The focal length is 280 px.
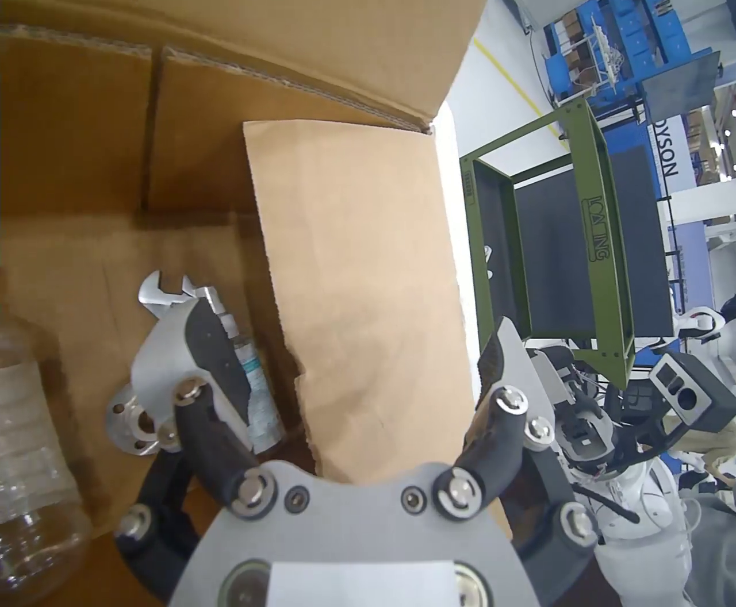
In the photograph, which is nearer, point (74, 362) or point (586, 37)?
point (74, 362)

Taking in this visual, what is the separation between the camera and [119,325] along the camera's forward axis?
0.613 ft

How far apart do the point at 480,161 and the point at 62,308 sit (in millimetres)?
1072

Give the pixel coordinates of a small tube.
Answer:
(256, 391)

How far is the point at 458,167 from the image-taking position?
519 mm

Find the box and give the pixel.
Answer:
[87,143]

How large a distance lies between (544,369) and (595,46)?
18.716ft

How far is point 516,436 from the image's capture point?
0.234 feet

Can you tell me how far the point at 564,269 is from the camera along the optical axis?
113.3 cm

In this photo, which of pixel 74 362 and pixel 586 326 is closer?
pixel 74 362

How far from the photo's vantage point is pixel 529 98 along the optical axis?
2947 millimetres

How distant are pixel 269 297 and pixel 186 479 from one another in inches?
7.41

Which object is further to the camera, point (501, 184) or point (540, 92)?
point (540, 92)

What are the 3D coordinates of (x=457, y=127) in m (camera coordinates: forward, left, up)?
(1.779, -0.649, 1.184)

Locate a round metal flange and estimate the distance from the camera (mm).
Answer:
(123,422), 178 mm

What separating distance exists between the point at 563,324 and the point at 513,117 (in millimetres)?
2450

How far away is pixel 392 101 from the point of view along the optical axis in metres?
0.158

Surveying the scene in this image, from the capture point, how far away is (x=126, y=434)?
0.589ft

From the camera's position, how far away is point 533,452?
3.01 inches

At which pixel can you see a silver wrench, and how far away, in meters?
(151,294), 0.198 meters

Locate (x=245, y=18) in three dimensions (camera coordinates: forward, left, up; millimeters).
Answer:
(93, 42, 107)

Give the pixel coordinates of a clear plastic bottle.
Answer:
(29, 437)
